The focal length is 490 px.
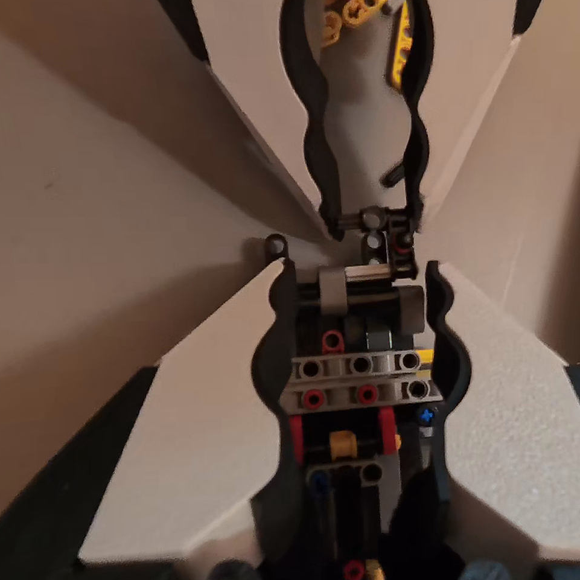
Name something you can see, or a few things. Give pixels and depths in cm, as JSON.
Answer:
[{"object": "chassis", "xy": [362, 382], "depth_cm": 14.7}]

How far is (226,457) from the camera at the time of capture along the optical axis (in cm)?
7.7

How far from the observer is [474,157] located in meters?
0.18

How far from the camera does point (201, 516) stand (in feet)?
0.22

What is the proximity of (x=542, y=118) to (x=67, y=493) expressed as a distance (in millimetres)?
192

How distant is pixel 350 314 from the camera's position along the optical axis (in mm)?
153

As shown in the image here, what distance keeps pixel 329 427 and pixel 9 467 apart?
0.326ft

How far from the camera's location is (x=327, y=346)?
152 millimetres

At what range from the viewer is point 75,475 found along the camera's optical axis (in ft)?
0.25

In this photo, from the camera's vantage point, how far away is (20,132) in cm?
17.1

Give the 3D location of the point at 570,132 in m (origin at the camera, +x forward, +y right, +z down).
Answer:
(0.178, 0.110, -0.062)

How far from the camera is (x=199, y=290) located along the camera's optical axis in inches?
6.69

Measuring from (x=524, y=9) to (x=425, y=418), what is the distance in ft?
0.37

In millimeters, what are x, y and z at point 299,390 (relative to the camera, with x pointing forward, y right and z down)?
(147, 4, 31)
